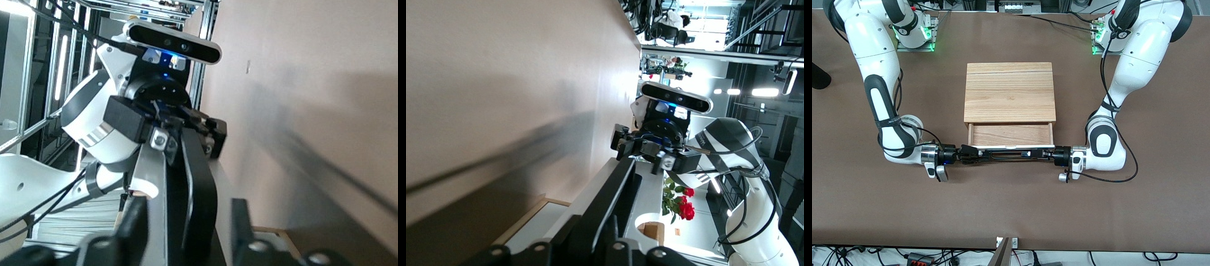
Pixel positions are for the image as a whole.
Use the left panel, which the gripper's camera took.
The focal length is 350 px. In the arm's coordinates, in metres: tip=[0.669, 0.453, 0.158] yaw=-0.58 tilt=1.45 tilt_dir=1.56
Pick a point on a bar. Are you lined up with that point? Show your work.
Bar: at (193, 188)
Going straight down, the gripper lands at: (195, 218)
Gap right in the picture ~ 0.007 m
Gap up in the picture ~ 0.012 m
Picture right, in the arm's axes = (cos(yaw), sin(yaw)) = (cos(-0.58), sin(-0.58)) = (0.836, -0.548)
Picture up, in the arm's axes = (-sin(yaw), cos(yaw)) = (0.548, 0.836)
Move = gap right * picture right + gap up * picture up = 0.007 * (0.836, -0.548) + 0.012 * (0.548, 0.836) = (0.012, 0.006) m
New position = tip + move = (0.669, 0.453) + (0.012, 0.006) = (0.681, 0.459) m
Distance to move = sqrt(0.012**2 + 0.006**2) = 0.013 m
Lined up (within 0.02 m)? 0.013 < 0.02, so yes
